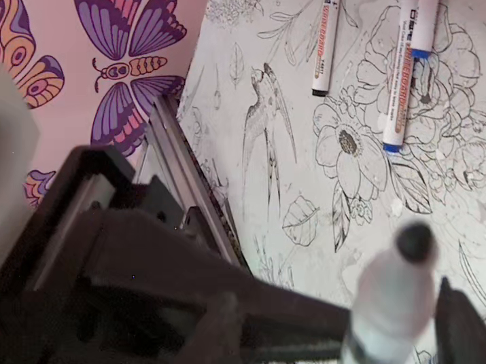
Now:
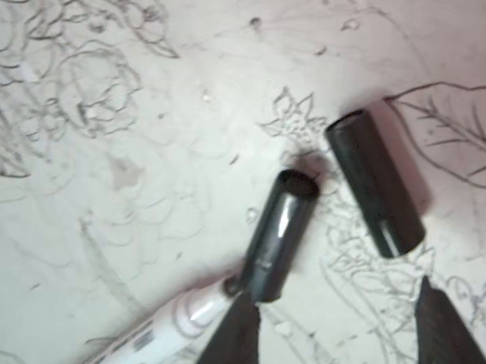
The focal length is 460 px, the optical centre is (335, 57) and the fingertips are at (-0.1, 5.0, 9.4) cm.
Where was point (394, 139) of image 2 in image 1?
out of view
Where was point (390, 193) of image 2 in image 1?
out of view
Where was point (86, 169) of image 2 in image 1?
[465, 209]
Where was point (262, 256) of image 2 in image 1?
out of view
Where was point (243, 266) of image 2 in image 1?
out of view
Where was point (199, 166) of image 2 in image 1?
out of view
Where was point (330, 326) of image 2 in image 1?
out of view
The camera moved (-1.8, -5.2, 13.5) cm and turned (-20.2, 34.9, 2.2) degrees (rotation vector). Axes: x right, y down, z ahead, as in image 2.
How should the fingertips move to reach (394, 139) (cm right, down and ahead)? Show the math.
In image 1: out of view, so can't triangulate
Depth ≈ 12.3 cm
Right of the camera = (x - centre x) × depth / focal length = (394 - 335) × 12.3 / 460 = 1.6 cm
Down from the camera = (y - centre y) × depth / focal length = (139 - 57) × 12.3 / 460 = 2.2 cm
From the fingertips = (right, down, depth) - fingertips = (1.6, 2.2, 12.3) - (-0.1, 5.0, 9.4) = (1.7, -2.8, 2.9) cm
If I closed now, would that point be between the fingertips? no
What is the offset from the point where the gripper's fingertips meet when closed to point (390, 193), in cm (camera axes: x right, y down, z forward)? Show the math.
In image 1: out of view, so can't triangulate
Depth ≈ 11.5 cm
Right of the camera ≈ 1.4 cm
Down from the camera ≈ 3.2 cm
From the fingertips = (right, down, depth) - fingertips = (1.4, 3.2, 11.5) - (-0.1, 5.0, 9.4) = (1.5, -1.8, 2.1) cm
If I closed now, would that point be between the fingertips? no
